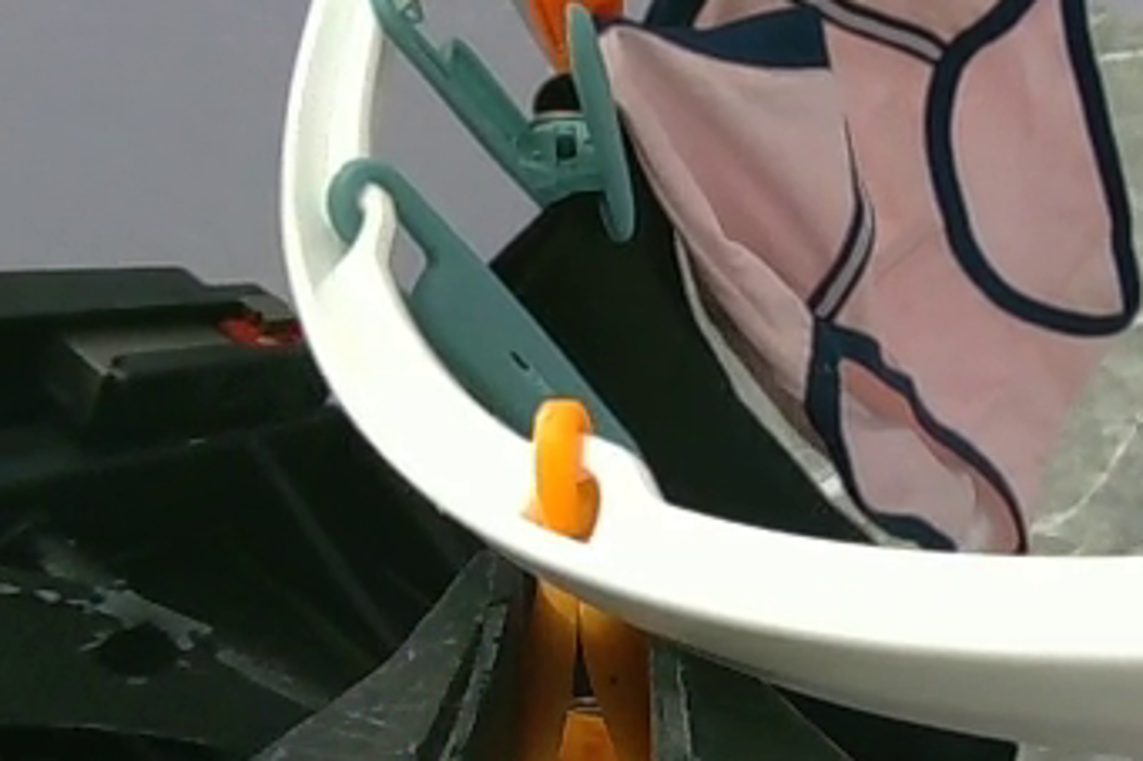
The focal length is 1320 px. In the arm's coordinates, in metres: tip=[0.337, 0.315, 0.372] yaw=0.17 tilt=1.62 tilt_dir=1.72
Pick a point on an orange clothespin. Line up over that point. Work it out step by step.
Orange clothespin: at (584, 662)
Spot straight below the gripper: (588, 586)
Error right in the picture: about 0.005 m
Error up in the picture: about -0.017 m
Picture right, in the arm's axes = (cos(yaw), sin(yaw)) = (cos(0.17), sin(0.17)) = (0.986, 0.169)
Picture up, in the arm's axes = (-sin(yaw), cos(yaw)) = (-0.169, 0.986)
Move = error right * picture right + error up * picture up = 0.005 * (0.986, 0.169) + (-0.017) * (-0.169, 0.986) = (0.008, -0.016) m
New position = tip + move = (0.337, 0.315) + (0.008, -0.016) = (0.345, 0.299) m
Distance to move = sqrt(0.008^2 + (-0.016)^2) = 0.018 m
Lined up before the move (within 0.02 m)? 0.018 < 0.02, so yes
